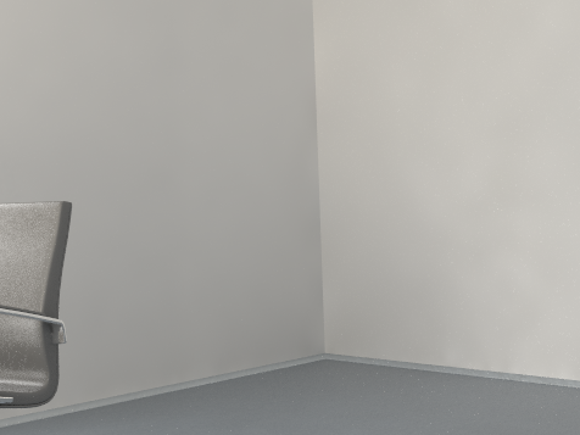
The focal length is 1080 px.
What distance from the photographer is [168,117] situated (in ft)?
18.8

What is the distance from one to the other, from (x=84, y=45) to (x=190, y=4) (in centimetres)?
77

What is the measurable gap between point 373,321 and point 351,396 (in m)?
1.02

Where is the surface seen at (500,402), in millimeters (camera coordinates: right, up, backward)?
(990, -877, -5165)

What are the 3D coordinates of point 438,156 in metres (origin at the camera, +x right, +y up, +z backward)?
(0.81, 0.33, -6.01)

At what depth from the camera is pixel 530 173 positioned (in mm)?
5634

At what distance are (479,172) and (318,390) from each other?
1.44m

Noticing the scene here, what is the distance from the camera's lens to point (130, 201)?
5.52 meters

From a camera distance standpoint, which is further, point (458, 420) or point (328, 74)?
point (328, 74)

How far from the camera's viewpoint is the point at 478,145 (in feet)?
19.2

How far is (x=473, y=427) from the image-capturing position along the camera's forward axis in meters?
4.67

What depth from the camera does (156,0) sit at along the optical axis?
5661 mm

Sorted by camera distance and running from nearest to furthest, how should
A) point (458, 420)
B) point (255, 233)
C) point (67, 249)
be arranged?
point (458, 420)
point (67, 249)
point (255, 233)

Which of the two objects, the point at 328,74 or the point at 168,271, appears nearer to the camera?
the point at 168,271

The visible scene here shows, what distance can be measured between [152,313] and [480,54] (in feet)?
7.22

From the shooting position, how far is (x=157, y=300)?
18.5 ft

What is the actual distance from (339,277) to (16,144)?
7.53 feet

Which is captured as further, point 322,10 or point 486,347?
point 322,10

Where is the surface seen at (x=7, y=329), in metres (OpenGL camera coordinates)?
(-0.85, -0.34, -3.19)

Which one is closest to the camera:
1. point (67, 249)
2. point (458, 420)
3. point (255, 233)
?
point (458, 420)

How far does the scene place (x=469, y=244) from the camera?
5.90 meters

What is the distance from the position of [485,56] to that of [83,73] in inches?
82.7

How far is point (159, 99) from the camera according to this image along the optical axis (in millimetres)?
5667
